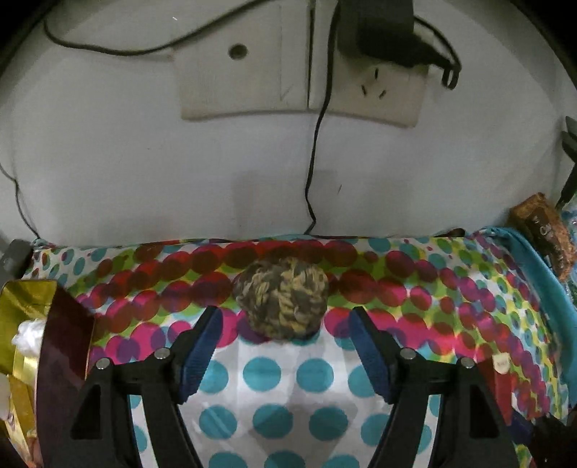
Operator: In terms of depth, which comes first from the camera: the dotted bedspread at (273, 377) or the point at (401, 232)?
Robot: dotted bedspread at (273, 377)
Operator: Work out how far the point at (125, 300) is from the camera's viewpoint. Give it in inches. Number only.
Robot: 6.2
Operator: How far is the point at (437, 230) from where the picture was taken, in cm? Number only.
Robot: 22.4
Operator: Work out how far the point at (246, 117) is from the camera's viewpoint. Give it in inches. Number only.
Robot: 5.1
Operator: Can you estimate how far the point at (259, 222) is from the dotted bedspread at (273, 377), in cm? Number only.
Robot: 13.3
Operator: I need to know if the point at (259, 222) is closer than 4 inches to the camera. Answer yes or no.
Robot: No.
